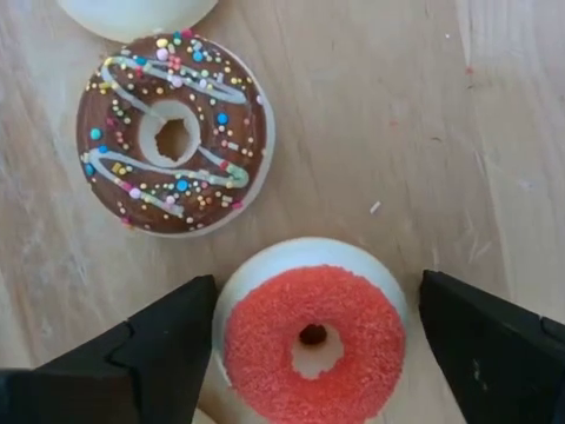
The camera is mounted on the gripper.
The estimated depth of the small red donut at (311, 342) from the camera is 9 centimetres.
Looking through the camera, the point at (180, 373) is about 8 centimetres away.
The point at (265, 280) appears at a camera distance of 9 centimetres.
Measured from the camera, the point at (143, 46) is 8 centimetres away.
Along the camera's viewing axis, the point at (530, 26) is 10 centimetres out.
